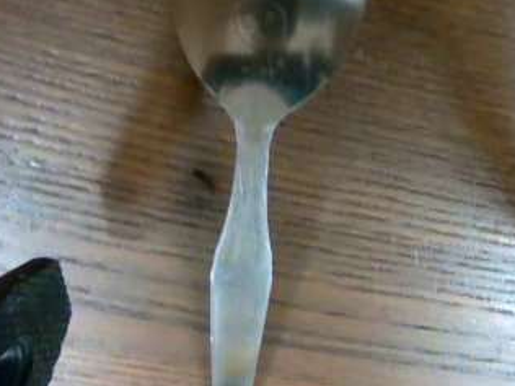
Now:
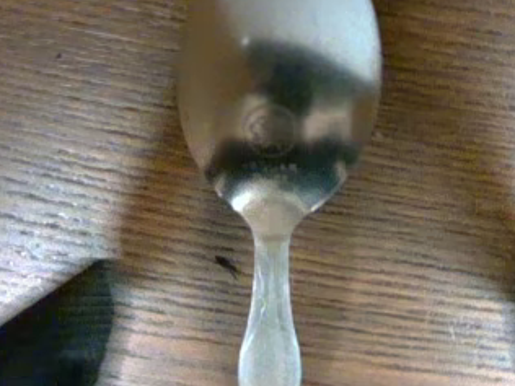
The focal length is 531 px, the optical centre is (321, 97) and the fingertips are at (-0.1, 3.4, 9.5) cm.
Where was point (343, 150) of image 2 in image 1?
[325, 56]
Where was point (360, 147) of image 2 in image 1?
[341, 59]
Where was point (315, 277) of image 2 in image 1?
[289, 194]
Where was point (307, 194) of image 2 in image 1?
[290, 92]
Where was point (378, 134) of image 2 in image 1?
[359, 52]
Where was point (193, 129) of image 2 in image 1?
[182, 27]
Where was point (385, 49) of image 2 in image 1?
out of view
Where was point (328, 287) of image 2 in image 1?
[301, 205]
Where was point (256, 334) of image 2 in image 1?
[232, 236]
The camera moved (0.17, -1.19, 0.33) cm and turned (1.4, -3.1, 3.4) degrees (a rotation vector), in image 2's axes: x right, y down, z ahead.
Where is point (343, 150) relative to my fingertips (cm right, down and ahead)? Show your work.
Match in image 1: (325, 56)
Lens distortion: small
Without the rotation = (325, 56) rotated by (-1.4, 3.1, -3.4) degrees = (352, 68)
Parallax in y = 68 − 150 = -82 px
Pixels from centre = 68 − 97 = -29 px
Depth = (focal length × move down − pixels from centre × move ahead) / parallax = (531 × (-1.19) − (-29) × 0.33) / (-82) = (-631.89 − (-9.57)) / (-82) = -622.32 / (-82) = 7.6 cm
Right of the camera = (x − centre x) × depth / focal length = (343 − 321) × 7.6 / 531 = 0.3 cm
Down from the camera = (y − centre y) × depth / focal length = (150 − 97) × 7.6 / 531 = 0.8 cm
From the fingertips = (right, down, depth) − fingertips = (0.3, 0.8, 7.6) − (-0.1, 3.4, 9.5) = (0.4, -2.6, -1.9) cm
Between the fingers? no
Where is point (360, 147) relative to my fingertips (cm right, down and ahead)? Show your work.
Match in image 1: (341, 59)
Lens distortion: small
Without the rotation = (341, 59) rotated by (-1.4, 3.1, -3.4) degrees = (368, 70)
Parallax in y = 70 − 147 = -77 px
Pixels from centre = 70 − 97 = -27 px
Depth = (focal length × move down − pixels from centre × move ahead) / parallax = (531 × (-1.19) − (-27) × 0.33) / (-77) = (-631.89 − (-8.91)) / (-77) = -622.98 / (-77) = 8.1 cm
Right of the camera = (x − centre x) × depth / focal length = (360 − 321) × 8.1 / 531 = 0.6 cm
Down from the camera = (y − centre y) × depth / focal length = (147 − 97) × 8.1 / 531 = 0.8 cm
From the fingertips = (right, down, depth) − fingertips = (0.6, 0.8, 8.1) − (-0.1, 3.4, 9.5) = (0.7, -2.6, -1.4) cm
Between the fingers? no
